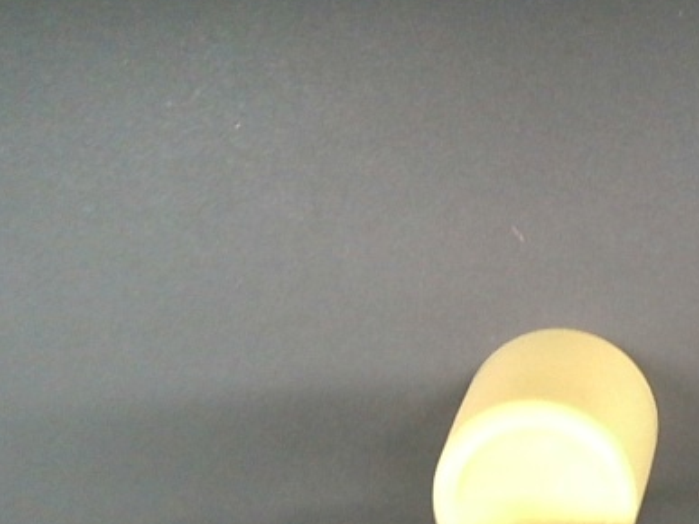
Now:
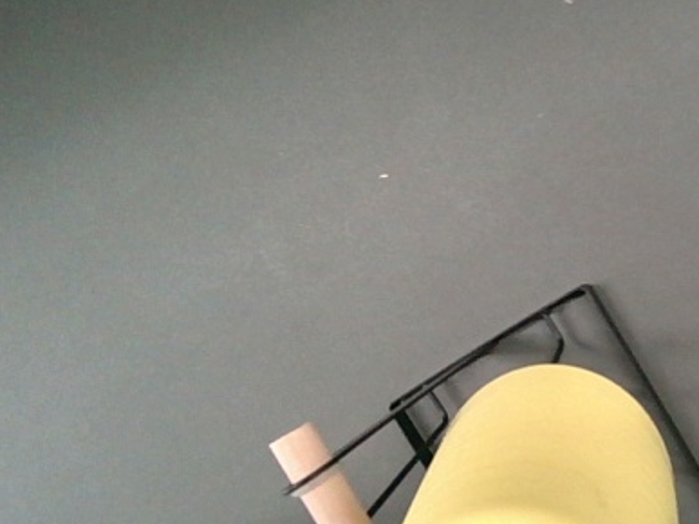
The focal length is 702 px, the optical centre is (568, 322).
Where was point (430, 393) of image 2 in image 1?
out of view
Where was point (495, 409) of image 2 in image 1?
moved
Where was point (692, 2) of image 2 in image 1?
[41, 263]
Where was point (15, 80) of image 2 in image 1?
out of view
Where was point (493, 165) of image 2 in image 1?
out of view
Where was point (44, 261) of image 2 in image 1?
out of view
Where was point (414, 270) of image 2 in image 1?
out of view
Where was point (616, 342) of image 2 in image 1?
out of view
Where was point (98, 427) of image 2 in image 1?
out of view
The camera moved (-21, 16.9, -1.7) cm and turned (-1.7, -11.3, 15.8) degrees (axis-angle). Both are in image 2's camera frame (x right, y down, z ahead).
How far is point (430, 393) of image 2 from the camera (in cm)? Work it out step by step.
In image 1: out of view, so can't triangulate
Estimated depth ~ 38.6 cm
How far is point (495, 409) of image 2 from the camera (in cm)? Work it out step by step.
In image 1: it moved, so can't triangulate
Estimated depth ~ 17.8 cm
